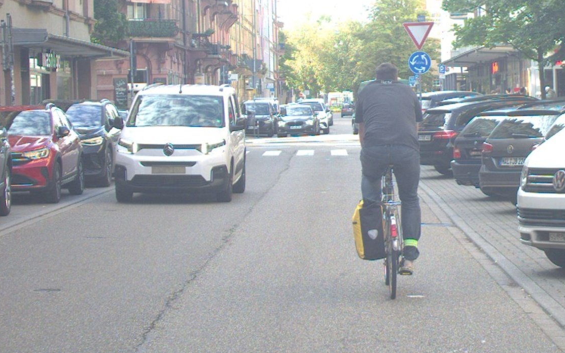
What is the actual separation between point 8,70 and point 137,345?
31058 mm

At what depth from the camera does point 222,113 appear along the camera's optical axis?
93.1 feet

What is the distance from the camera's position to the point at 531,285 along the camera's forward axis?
48.0 ft

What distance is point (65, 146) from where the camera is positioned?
25969mm

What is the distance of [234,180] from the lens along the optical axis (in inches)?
1040

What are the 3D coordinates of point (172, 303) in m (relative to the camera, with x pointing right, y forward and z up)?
(-0.85, 13.43, -0.97)

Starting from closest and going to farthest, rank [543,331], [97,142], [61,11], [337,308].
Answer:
[543,331] → [337,308] → [97,142] → [61,11]

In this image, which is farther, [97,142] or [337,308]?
[97,142]

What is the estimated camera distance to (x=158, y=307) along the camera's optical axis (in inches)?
515

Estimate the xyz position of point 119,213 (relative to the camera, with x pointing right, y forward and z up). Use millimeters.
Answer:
(-2250, 24007, -503)

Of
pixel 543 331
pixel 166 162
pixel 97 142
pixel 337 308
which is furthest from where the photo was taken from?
pixel 97 142

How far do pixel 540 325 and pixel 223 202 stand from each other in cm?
1519

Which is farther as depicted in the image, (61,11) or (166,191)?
(61,11)

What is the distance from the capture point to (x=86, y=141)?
28.0 metres

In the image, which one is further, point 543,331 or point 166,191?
point 166,191

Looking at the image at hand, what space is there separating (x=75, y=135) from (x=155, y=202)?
170 centimetres

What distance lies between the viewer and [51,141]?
26555 mm

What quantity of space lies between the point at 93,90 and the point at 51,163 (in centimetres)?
2706

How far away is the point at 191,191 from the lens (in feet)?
86.8

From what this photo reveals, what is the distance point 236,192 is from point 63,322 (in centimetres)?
1441

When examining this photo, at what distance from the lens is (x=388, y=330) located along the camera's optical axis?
11.7 metres

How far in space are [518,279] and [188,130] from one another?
12.2 m

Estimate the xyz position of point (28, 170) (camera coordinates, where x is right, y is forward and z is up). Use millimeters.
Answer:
(-3751, 25814, 92)
